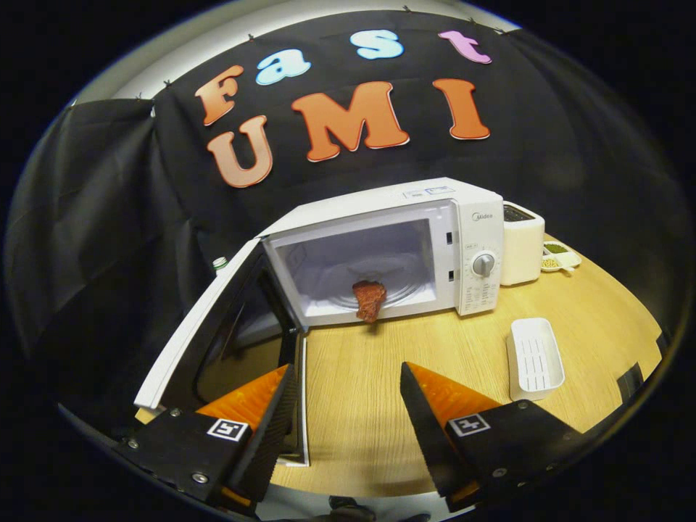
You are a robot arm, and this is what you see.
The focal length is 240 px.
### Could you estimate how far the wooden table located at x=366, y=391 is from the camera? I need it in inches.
12.0 inches

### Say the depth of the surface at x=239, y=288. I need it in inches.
10.3 inches

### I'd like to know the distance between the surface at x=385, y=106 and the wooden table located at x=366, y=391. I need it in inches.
34.2 inches

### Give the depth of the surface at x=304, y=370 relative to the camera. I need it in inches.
14.5 inches

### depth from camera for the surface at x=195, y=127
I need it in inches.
27.2 inches

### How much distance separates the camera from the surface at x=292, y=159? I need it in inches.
29.7 inches

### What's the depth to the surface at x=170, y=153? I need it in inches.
29.0 inches

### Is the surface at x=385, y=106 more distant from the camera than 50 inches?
nope

